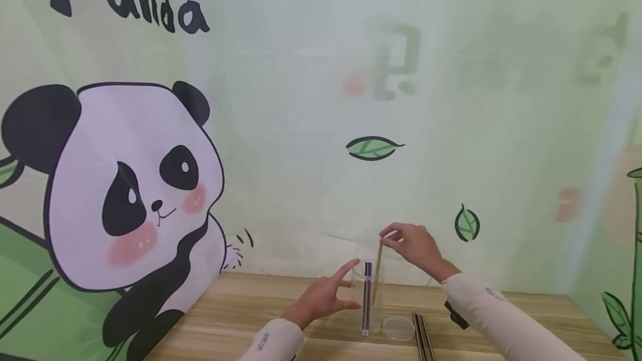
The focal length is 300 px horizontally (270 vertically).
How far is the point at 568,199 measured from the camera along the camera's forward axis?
2.294ft

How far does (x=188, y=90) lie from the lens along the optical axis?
69.8cm

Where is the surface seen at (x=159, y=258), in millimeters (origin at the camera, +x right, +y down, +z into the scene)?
(-327, 175, 622)

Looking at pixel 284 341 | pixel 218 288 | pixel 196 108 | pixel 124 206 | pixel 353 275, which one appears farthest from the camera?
pixel 218 288

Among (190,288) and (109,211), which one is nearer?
(109,211)

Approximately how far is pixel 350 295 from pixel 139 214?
45.8cm

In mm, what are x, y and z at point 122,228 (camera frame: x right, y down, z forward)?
(-321, 86, 503)

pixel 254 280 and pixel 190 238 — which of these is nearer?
pixel 190 238

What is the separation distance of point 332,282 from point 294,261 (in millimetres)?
295

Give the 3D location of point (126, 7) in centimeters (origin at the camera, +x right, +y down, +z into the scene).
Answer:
(-29.9, -29.6, 49.2)

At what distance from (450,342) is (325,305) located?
309 millimetres

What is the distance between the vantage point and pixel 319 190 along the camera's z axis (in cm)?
78.7

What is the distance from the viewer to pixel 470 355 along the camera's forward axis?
0.589m

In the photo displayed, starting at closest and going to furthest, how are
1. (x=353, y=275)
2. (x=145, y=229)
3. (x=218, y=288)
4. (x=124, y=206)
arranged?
(x=124, y=206)
(x=145, y=229)
(x=353, y=275)
(x=218, y=288)

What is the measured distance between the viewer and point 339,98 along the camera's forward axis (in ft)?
2.333

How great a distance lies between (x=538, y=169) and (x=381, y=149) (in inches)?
15.21

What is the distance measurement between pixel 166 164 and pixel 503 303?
65.6cm

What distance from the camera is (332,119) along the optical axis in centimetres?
73.0

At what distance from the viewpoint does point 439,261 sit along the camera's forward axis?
19.84 inches

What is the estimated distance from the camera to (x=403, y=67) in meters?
0.676

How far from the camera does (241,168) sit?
0.809m

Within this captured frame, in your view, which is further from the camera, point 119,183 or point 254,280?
point 254,280

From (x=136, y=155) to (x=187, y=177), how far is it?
150 millimetres
